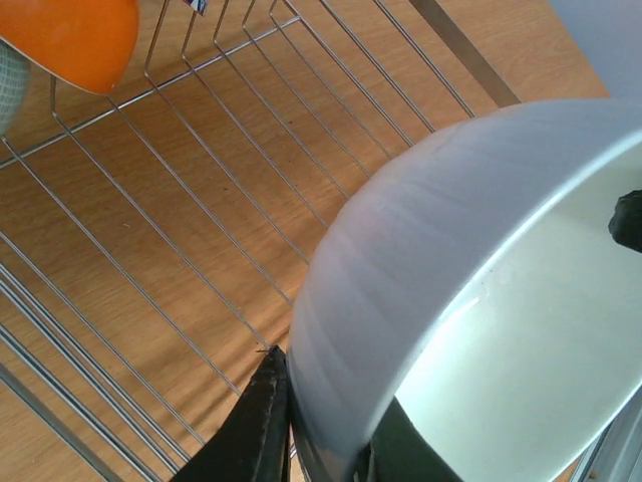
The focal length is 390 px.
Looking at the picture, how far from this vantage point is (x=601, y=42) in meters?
0.596

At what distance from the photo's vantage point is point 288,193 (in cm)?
30.1

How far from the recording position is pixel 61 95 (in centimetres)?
25.1

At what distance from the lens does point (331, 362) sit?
2.70 inches

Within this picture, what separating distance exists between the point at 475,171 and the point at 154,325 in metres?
0.219

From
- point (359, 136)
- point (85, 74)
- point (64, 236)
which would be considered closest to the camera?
point (85, 74)

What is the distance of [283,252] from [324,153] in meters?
0.096

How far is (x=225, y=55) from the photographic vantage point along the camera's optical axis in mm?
311

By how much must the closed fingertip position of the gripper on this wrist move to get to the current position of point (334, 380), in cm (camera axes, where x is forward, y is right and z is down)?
(-2.9, 0.2, -1.0)

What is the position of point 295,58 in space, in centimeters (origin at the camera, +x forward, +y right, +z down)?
(34.3, -2.0, -15.7)

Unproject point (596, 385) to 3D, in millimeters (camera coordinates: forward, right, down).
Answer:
(134, 96, 51)

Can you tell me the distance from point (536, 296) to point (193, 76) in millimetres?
273

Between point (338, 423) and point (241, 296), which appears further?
point (241, 296)

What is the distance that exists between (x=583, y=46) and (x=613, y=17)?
0.156ft

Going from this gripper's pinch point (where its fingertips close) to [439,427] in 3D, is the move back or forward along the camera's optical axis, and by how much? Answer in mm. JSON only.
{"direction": "forward", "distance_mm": 35}

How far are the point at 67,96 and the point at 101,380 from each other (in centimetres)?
18.0

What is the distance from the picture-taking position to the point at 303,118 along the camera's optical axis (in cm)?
32.7

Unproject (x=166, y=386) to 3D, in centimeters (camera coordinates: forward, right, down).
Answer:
(22.9, -8.9, 8.7)

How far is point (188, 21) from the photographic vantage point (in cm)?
30.7

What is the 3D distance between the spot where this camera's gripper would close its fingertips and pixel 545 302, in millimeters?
89

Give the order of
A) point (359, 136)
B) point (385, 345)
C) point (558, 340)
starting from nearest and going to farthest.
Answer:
point (385, 345) < point (558, 340) < point (359, 136)

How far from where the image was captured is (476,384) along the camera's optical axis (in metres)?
0.135

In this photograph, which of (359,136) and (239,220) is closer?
(239,220)

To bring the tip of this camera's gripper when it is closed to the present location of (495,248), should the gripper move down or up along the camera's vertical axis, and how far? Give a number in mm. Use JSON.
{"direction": "up", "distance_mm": 32}

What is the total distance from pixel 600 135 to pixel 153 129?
26.9 cm

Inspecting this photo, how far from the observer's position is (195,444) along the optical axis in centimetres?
22.7

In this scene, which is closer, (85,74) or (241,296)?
(85,74)
